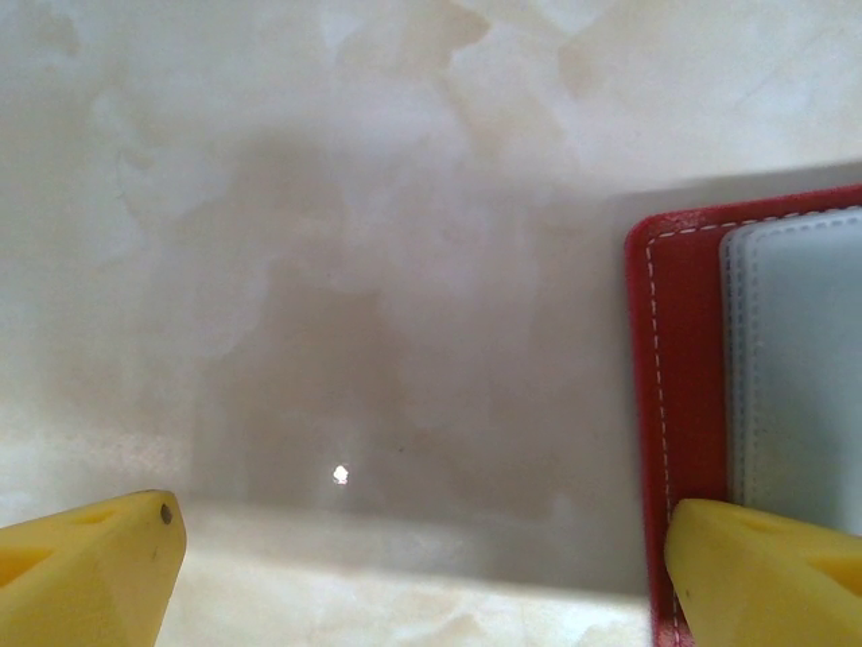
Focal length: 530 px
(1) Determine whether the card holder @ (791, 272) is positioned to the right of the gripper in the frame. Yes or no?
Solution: Yes
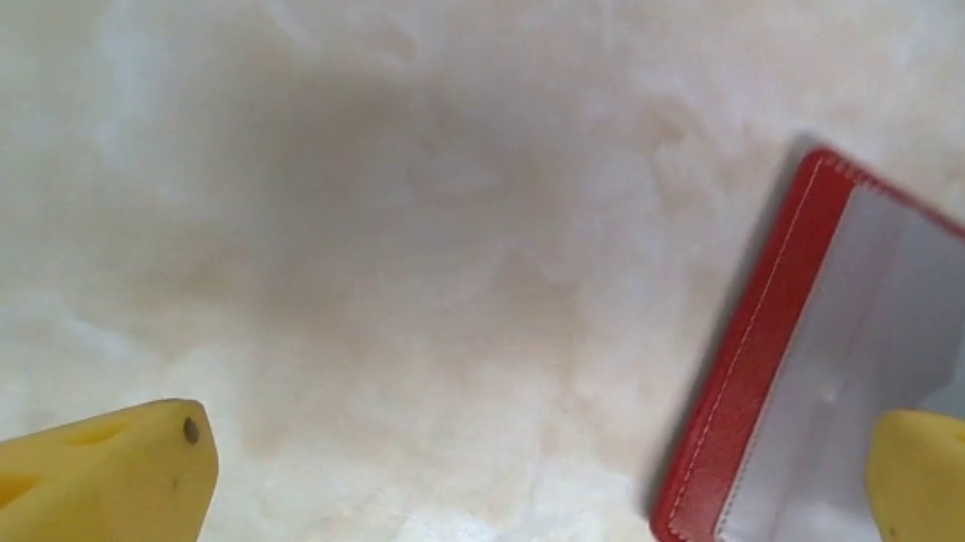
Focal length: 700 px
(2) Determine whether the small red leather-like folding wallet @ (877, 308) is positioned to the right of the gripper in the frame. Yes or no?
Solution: Yes
